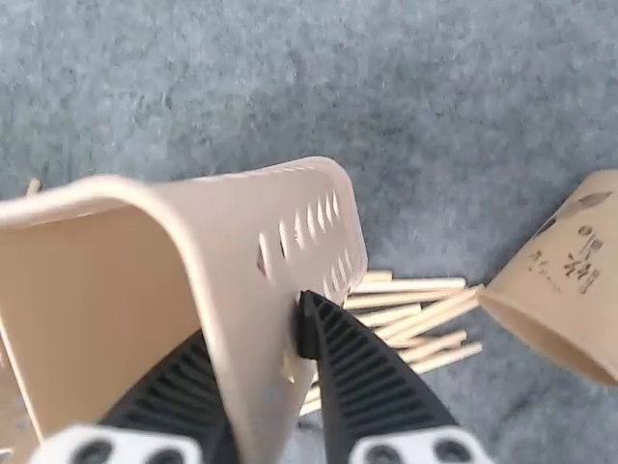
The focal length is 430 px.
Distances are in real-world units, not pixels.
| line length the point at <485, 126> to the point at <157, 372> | 0.24 m |
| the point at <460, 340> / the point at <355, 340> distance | 0.18 m |
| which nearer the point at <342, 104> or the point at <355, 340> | The point at <355, 340> |
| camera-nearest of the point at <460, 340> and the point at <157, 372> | The point at <157, 372> |
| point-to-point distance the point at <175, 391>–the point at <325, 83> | 0.23 m |
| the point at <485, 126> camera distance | 0.26 m |
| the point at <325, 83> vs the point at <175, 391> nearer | The point at <175, 391> |
